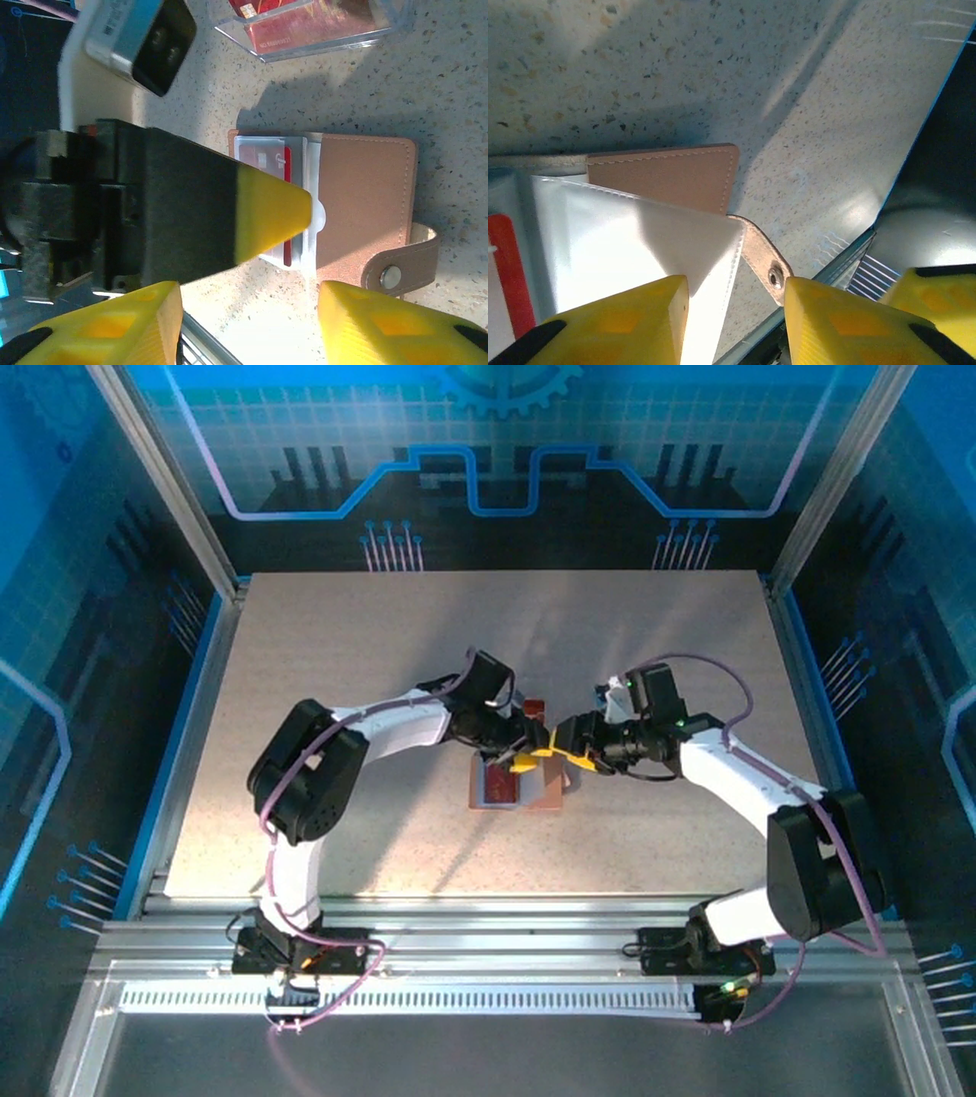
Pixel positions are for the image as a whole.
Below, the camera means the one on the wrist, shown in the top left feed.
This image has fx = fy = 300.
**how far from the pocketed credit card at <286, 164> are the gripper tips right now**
12.0 cm

